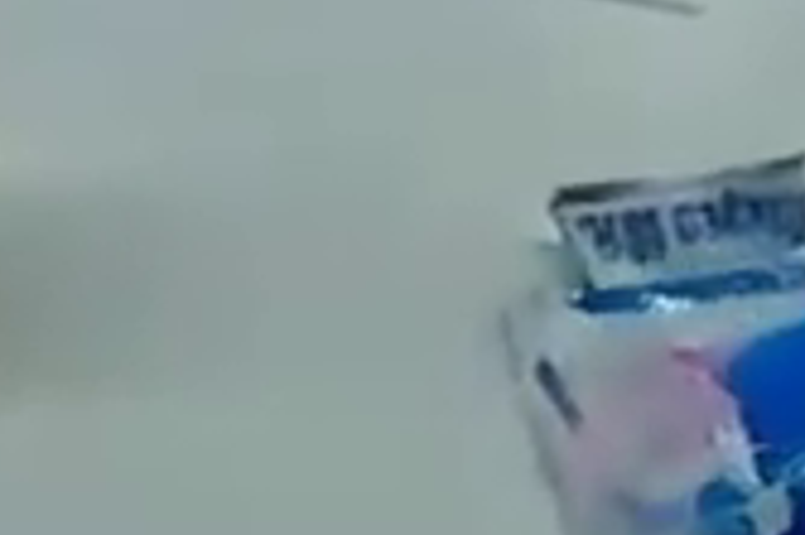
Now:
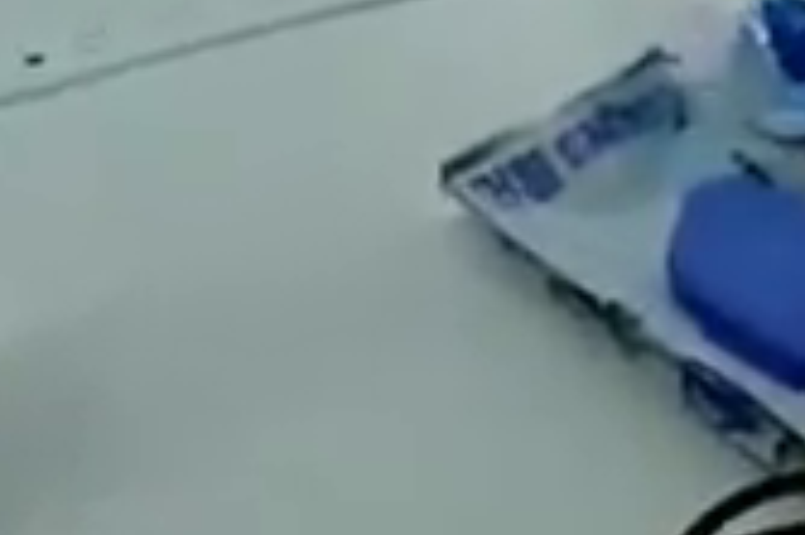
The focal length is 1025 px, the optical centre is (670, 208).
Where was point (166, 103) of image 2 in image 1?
[319, 3]
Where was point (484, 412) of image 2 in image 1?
[503, 451]
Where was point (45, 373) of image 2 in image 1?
[100, 230]
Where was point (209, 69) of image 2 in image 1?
out of view
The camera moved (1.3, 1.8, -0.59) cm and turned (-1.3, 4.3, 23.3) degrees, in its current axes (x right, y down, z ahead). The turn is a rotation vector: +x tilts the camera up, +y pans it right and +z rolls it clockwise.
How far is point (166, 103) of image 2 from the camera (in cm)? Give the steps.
Same point in image 1: (319, 3)
Lens distortion: too large to triangulate
Depth by eye: about 34.5 cm
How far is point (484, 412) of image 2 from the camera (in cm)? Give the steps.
Same point in image 1: (503, 451)
Lens distortion: small
Corrected for the turn = (503, 451) rotated by (1.3, -4.3, -23.3) degrees = (533, 492)
Parallax in y = 492 - 412 = 80 px
Pixels from centre = 492 - 208 = 284 px
Depth = (focal length * move down - pixels from centre * move ahead) / parallax = (1025 * 1.8 - 284 * (-0.59)) / 80 = (1845 - (-167.56)) / 80 = 2012.56 / 80 = 25.2 cm
